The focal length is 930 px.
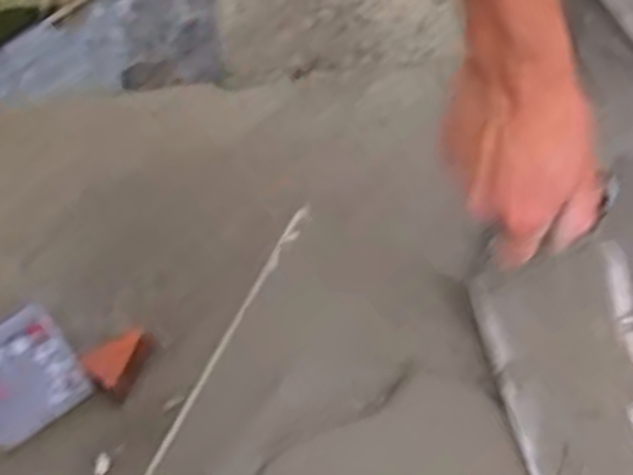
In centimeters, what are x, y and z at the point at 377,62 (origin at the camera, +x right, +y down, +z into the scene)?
(8.8, -24.7, 128.8)

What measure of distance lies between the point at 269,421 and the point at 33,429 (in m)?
0.47

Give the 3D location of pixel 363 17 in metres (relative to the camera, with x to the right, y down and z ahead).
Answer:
(0.069, -0.315, 1.313)

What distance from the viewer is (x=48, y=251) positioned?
109.6cm

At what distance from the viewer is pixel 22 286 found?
1.07 m

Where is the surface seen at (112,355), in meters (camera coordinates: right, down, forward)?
(-0.207, 0.121, 1.013)

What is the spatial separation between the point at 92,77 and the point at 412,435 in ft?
4.88

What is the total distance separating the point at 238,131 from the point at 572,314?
60.6 centimetres

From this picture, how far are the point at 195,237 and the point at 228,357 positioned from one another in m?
0.42

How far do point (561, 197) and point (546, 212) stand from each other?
0.01 metres

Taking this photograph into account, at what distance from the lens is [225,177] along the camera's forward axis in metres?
1.10

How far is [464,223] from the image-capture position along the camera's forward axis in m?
1.01

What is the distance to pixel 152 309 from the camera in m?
1.07

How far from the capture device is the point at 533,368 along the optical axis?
23.64 inches

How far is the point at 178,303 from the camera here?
1.07 meters

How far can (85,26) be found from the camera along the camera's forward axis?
6.576 feet

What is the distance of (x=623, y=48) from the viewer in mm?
792

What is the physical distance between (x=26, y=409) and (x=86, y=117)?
1.202ft
